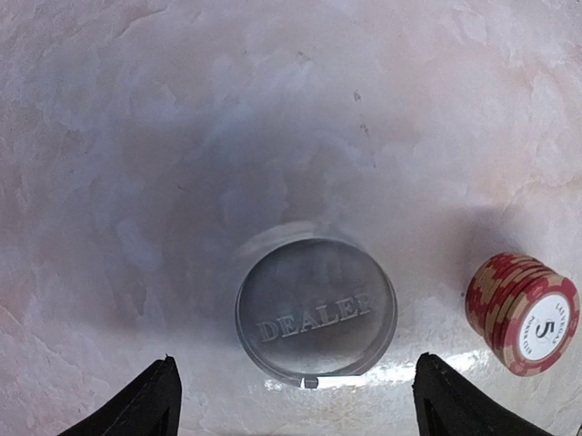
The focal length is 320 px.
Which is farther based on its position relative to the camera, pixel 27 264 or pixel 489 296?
pixel 27 264

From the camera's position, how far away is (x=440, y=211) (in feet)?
0.389

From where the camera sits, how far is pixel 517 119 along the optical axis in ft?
0.375

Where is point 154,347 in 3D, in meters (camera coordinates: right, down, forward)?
(-0.062, 0.058, 0.127)

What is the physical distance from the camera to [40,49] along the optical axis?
0.122 metres

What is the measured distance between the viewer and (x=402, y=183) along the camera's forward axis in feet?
0.389

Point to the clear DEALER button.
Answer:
[316,309]

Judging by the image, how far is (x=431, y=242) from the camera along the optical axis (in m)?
0.119

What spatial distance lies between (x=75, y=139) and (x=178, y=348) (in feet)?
0.352

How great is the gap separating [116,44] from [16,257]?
12.4cm

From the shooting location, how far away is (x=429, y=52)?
4.52 inches

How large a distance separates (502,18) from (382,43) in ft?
0.229

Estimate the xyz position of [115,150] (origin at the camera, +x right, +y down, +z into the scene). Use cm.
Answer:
(-7.7, -3.0, 12.3)

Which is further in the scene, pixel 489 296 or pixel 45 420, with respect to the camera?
pixel 45 420

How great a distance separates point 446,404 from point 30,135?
0.209 meters

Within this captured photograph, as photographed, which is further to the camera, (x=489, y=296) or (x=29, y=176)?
(x=29, y=176)

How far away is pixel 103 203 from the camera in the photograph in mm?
125

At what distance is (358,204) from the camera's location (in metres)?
0.120
